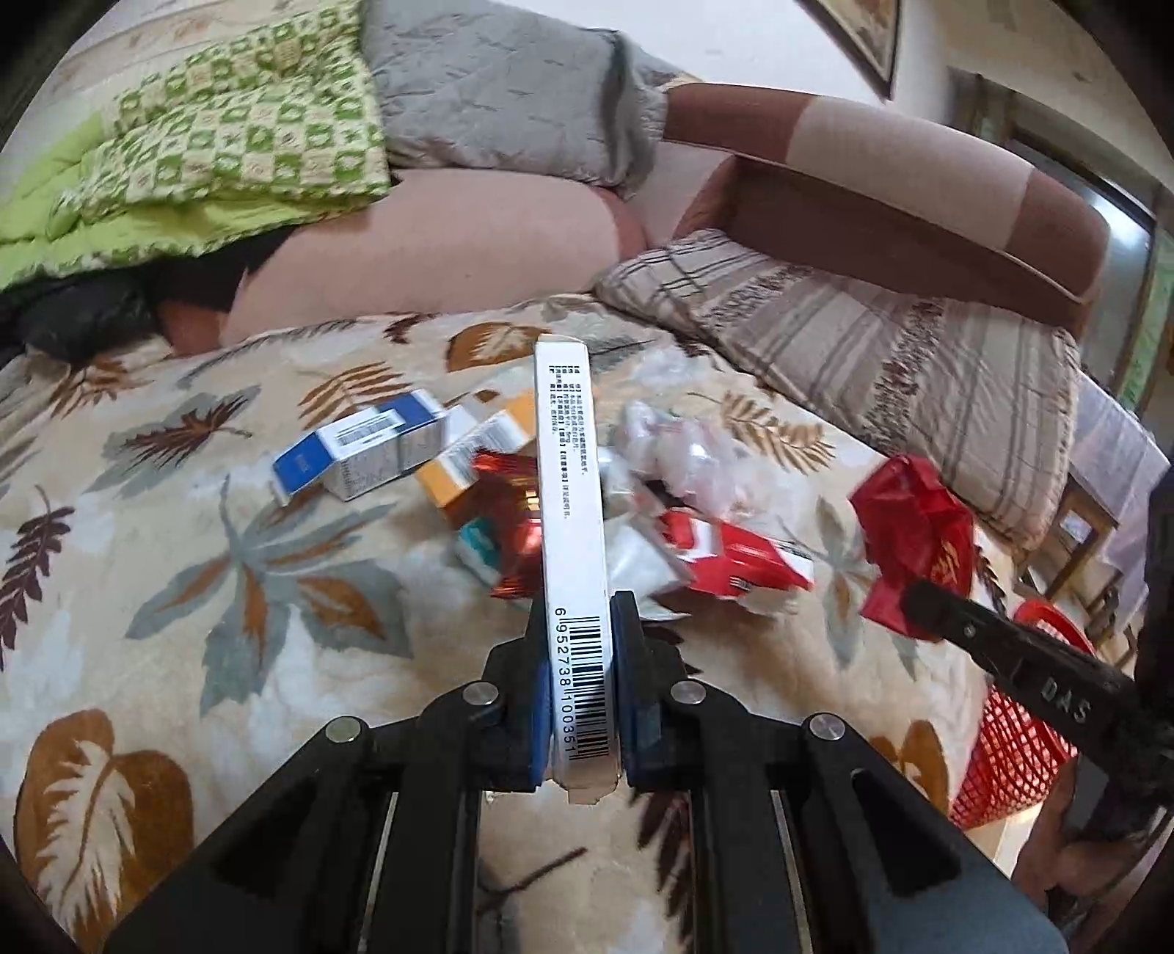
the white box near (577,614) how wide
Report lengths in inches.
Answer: 0.6 inches.
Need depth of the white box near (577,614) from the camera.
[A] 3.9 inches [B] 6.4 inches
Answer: A
